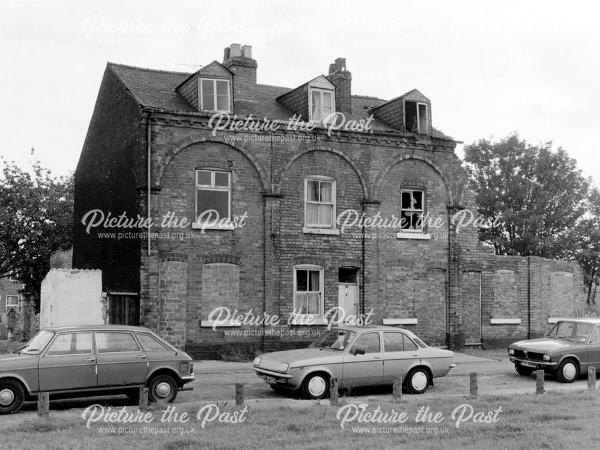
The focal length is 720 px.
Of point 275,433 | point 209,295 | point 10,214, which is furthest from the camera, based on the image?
point 10,214

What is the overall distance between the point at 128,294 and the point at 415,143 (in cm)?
1103

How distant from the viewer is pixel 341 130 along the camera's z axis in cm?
2397

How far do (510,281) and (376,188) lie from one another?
6964mm

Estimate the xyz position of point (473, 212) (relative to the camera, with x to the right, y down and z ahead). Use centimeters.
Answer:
(637, -47, 2643)

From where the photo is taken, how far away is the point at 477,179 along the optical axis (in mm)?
50411

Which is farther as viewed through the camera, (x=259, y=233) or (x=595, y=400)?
(x=259, y=233)

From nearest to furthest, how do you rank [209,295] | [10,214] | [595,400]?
[595,400]
[209,295]
[10,214]

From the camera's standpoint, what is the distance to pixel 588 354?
18.2m

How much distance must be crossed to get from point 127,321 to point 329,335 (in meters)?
8.57

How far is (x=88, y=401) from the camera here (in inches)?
559

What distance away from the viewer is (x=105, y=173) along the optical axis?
2488 centimetres

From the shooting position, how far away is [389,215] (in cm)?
2469

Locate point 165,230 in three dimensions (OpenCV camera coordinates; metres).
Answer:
(-4.03, 0.17, 21.51)

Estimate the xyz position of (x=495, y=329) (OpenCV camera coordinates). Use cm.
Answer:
(726, 389, 2667)

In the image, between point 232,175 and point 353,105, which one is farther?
point 353,105

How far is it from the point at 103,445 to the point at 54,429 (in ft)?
4.19

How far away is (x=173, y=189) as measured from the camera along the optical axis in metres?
21.7

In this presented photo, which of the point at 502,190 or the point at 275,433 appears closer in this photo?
the point at 275,433

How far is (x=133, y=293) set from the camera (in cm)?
2162

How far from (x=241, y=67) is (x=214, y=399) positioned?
44.4ft

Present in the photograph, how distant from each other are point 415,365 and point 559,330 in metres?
5.77

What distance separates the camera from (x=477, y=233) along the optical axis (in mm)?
26381
